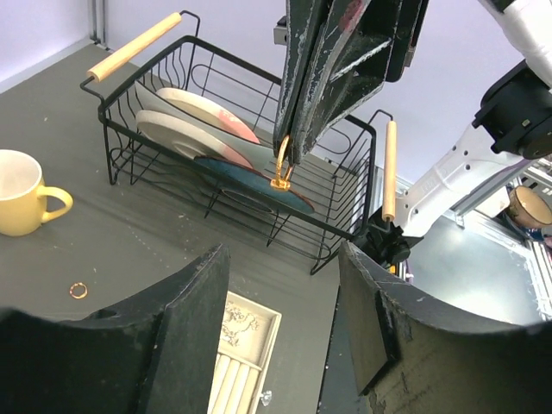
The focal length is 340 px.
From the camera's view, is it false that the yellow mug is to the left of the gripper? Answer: no
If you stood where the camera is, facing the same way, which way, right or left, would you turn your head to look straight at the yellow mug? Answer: left
